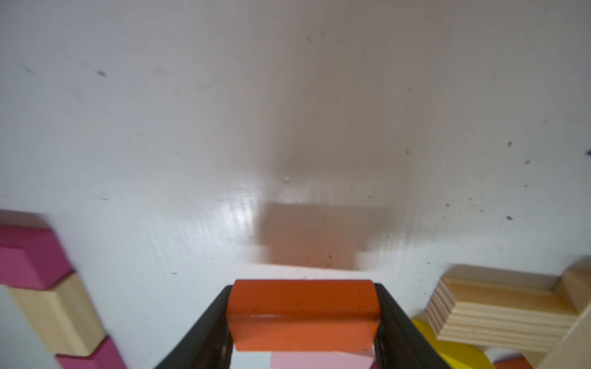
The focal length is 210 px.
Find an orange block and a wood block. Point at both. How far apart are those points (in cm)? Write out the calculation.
Orange block: at (284, 315), depth ≈ 8.1 cm
Wood block: at (477, 313), depth ≈ 10.3 cm
Difference across the image ≈ 9.5 cm
Depth difference = 10.3 - 8.1 = 2.2 cm
Distance = √(difference across the image² + depth difference²) = √(9.5² + 2.2²) = 9.8 cm
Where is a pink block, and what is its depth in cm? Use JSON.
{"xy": [109, 352], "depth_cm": 14.9}
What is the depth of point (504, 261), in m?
0.109
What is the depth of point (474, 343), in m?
0.112
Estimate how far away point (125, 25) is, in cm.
7.5
